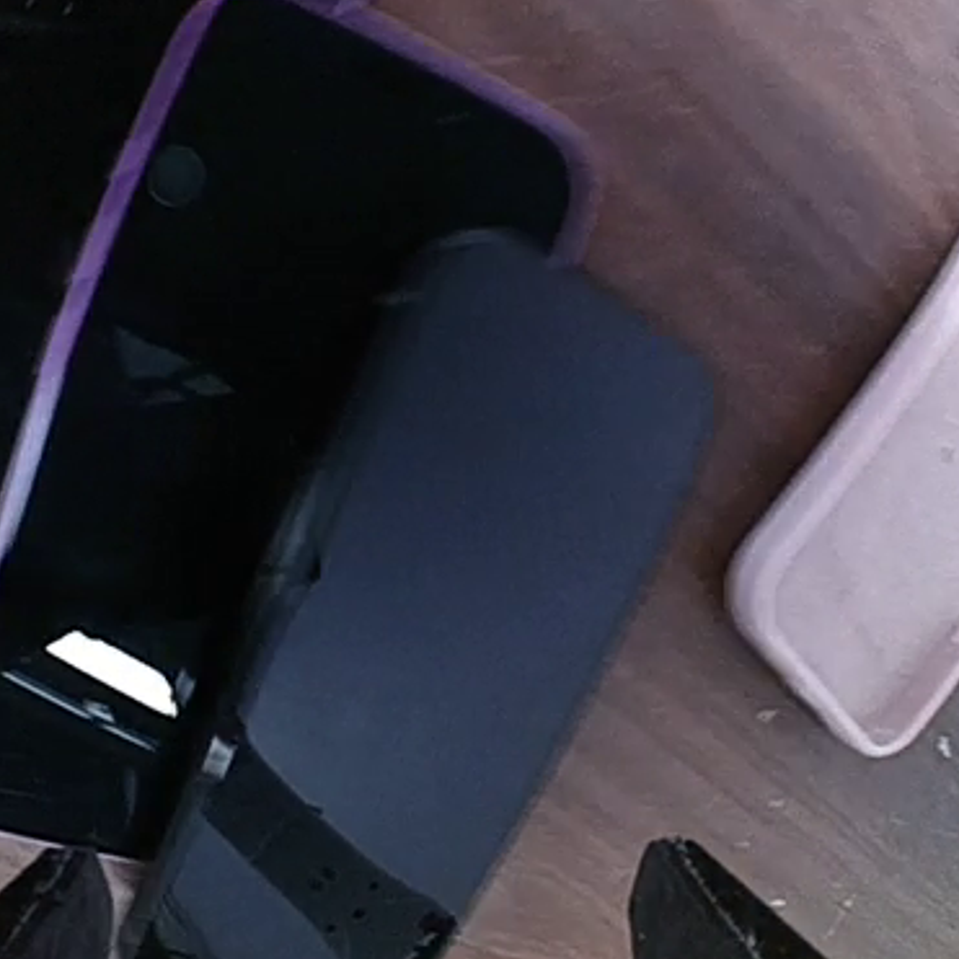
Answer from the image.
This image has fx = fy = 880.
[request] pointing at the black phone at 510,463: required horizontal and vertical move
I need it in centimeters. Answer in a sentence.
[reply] To center the black phone at 510,463 on the tool axis, the gripper moves 2.3 cm to the right and 2.7 cm up.
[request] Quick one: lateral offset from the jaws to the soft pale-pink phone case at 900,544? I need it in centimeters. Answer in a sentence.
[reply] Lining my fingers up with the soft pale-pink phone case takes a sideways move of 12.5 cm to the right.
